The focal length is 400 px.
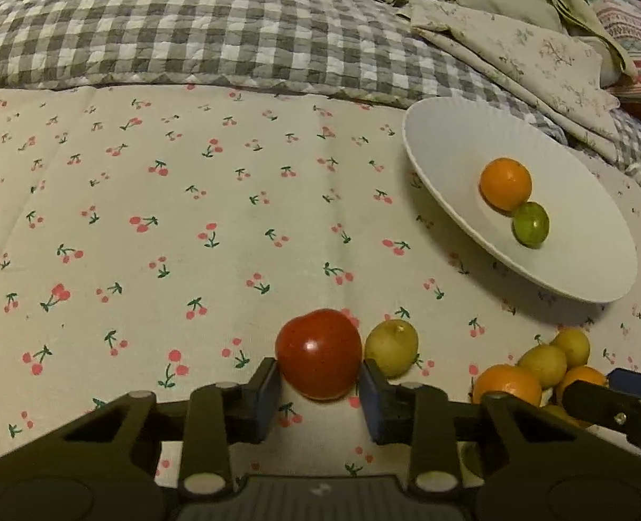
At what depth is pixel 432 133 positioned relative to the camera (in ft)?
0.94

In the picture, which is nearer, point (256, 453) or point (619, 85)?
point (256, 453)

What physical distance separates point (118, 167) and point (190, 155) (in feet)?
0.17

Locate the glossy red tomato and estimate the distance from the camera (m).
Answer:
(319, 353), 0.148 m

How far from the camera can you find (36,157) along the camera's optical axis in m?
0.23

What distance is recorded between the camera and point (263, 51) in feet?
1.02

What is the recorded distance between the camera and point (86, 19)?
0.27m

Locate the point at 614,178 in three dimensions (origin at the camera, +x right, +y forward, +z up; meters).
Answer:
(0.347, 0.364, 0.100)

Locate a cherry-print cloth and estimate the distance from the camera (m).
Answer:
[166,214], 0.220 m

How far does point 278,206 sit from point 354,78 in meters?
0.17

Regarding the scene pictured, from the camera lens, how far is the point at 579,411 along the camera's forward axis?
0.15 m

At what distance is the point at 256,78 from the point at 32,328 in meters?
0.26

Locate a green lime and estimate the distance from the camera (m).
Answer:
(529, 224), 0.254 m

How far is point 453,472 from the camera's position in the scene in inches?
2.43

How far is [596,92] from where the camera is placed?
42.7cm

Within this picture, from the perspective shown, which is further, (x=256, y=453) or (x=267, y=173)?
(x=267, y=173)

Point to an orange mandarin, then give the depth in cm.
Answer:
(505, 183), 26.7 cm

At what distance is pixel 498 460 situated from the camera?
0.229 feet

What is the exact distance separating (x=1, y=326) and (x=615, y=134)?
0.62 m

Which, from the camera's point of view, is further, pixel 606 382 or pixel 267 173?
pixel 267 173

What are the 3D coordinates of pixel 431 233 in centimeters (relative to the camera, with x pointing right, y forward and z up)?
(7.5, 25.7, 1.9)

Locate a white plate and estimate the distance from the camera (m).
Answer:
[585,262], 0.252 m
